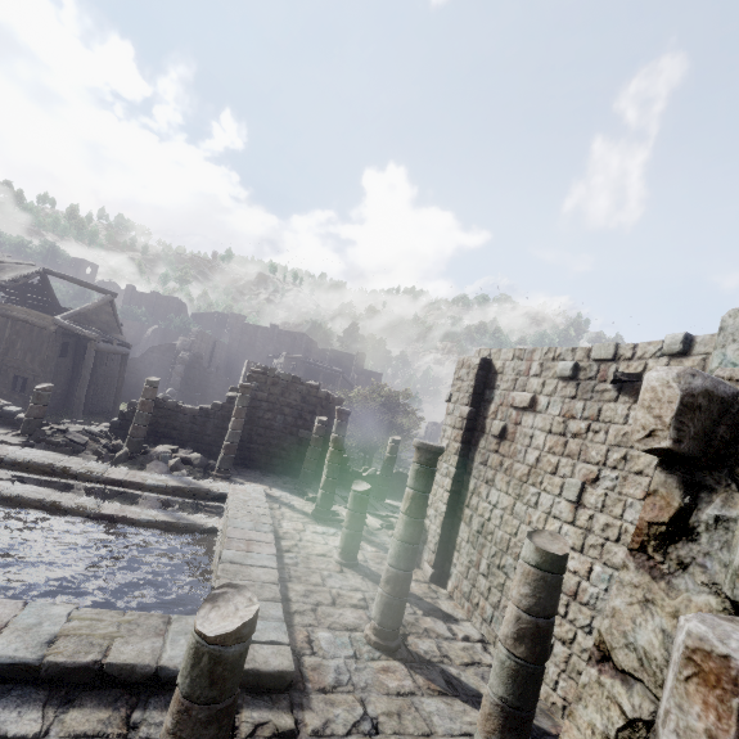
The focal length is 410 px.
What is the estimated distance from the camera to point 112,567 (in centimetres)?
845

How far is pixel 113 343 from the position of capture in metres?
26.2

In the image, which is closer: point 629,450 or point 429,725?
point 429,725

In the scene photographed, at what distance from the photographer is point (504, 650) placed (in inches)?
184

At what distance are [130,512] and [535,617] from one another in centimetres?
1136

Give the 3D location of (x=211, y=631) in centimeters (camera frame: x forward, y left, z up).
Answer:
(353, 139, -232)

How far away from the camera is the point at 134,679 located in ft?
17.1

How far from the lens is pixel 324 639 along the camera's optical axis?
7.39m

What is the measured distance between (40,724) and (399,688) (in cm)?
487

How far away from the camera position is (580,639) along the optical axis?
7.08 m

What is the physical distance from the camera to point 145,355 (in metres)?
40.0

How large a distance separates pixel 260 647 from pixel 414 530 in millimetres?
3267

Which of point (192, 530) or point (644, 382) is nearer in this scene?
point (644, 382)

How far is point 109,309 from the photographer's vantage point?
2905 centimetres

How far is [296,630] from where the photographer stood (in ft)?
24.3

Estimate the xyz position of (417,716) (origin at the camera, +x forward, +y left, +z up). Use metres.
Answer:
(6.04, -0.72, -5.28)

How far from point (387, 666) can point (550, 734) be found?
2.77 meters

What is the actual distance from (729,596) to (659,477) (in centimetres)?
56

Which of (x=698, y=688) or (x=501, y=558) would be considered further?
(x=501, y=558)

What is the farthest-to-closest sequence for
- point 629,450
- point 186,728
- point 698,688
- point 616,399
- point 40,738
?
point 616,399 → point 629,450 → point 40,738 → point 186,728 → point 698,688

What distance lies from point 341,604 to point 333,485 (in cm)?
572

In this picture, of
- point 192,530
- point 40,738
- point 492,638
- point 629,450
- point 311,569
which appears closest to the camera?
point 40,738

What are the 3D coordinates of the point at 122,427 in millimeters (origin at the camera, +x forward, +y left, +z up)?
(17882, 10794, -2600)
